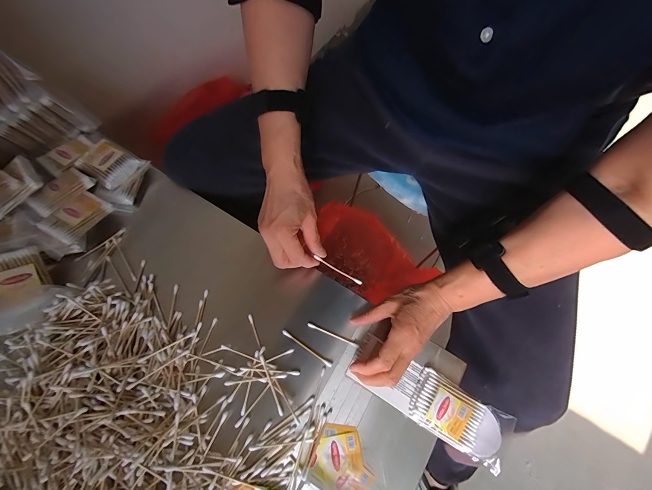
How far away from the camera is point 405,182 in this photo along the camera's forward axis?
0.509 m

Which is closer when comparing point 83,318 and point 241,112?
point 83,318

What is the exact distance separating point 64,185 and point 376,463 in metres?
0.532

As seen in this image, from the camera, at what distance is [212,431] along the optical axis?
0.333 m

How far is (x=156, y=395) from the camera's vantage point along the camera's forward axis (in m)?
0.335

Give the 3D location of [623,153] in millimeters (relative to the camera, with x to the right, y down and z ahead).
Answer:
(239, -74, 237)

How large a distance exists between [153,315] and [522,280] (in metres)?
0.431

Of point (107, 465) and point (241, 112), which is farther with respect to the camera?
point (241, 112)

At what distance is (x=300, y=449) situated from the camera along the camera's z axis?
0.336 meters

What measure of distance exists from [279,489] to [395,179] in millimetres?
458

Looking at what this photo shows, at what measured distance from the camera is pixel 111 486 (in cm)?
29.8

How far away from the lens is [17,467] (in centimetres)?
30.4

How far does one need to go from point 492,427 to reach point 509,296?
0.160m

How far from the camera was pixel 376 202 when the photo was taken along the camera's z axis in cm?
101.3

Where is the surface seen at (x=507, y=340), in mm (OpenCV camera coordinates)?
(260, 136, 422)

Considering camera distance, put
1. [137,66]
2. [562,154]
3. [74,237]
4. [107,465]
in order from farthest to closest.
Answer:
[137,66] > [74,237] > [562,154] > [107,465]

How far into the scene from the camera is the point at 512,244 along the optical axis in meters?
0.303

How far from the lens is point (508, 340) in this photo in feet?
1.382

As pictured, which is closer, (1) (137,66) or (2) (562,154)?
(2) (562,154)

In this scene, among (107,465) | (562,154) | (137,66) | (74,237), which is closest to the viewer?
(107,465)

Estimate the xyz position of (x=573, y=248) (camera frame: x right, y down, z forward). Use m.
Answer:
(0.223, 0.003, 0.266)

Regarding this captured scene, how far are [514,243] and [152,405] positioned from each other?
430 millimetres

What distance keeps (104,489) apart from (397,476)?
1.005 feet
